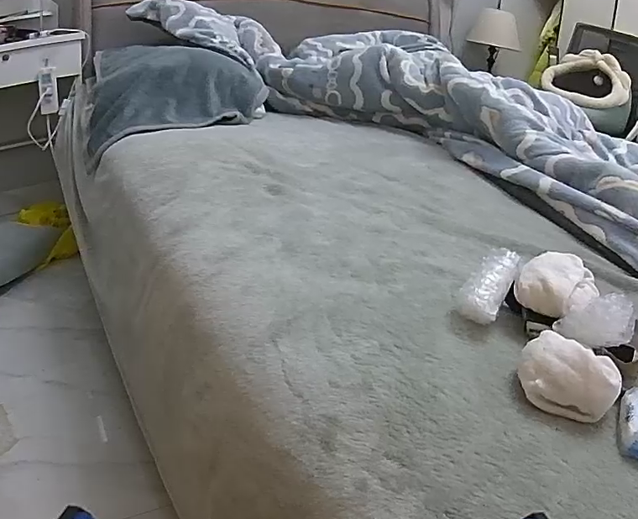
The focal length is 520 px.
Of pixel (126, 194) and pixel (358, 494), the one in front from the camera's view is pixel (358, 494).
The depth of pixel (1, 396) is 85.9 cm.
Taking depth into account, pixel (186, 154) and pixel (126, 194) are 11.6 cm apart.
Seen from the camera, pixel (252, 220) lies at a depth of 56.9 cm.
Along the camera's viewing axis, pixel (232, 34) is 139.2 cm out.
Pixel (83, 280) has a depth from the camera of 129.8 cm.
